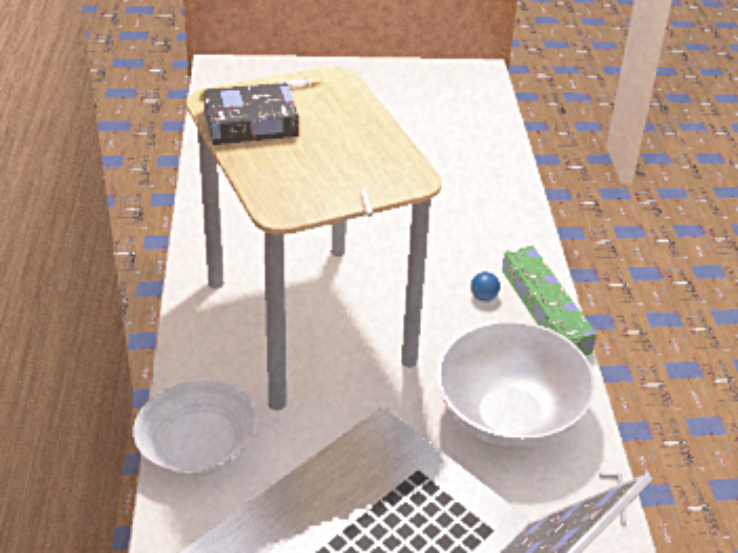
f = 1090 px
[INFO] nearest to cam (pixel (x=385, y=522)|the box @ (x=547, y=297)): pixel (x=385, y=522)
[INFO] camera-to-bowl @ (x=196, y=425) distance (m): 1.27
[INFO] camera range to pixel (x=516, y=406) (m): 1.29
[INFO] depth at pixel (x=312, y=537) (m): 1.15
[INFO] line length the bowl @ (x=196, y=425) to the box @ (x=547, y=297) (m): 0.45
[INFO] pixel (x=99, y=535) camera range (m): 2.04
